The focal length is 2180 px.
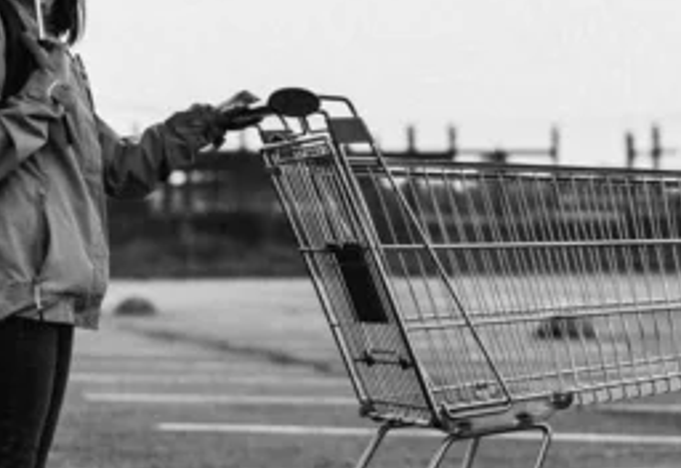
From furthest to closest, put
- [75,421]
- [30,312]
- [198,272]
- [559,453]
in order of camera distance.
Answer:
[198,272]
[75,421]
[559,453]
[30,312]

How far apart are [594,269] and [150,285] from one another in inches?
1561

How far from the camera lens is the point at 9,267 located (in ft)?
15.7

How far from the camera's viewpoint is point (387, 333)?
511 centimetres

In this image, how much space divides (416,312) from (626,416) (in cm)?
822

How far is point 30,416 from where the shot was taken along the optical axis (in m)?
4.88

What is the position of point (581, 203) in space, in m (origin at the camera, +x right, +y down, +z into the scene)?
(0.59, -0.07, 5.28)

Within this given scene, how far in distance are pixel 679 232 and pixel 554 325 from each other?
49 cm

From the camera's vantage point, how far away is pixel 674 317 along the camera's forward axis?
546 cm

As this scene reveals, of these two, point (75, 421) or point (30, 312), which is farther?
point (75, 421)

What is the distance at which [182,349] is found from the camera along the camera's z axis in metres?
20.4

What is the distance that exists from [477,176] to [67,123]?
0.95 metres

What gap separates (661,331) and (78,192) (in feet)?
4.93

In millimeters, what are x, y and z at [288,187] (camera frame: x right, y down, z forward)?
(-122, -110, 5185)

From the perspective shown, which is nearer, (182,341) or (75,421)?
(75,421)

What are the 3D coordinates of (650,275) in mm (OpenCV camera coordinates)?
(772, 103, 5397)

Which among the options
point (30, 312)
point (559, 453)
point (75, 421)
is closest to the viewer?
point (30, 312)

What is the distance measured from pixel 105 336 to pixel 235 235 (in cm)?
3868

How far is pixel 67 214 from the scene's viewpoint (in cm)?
492

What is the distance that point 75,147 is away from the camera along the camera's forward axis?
4.97 m

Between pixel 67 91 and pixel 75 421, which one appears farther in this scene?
pixel 75 421

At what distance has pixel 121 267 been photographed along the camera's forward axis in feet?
186

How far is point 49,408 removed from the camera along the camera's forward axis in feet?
16.3
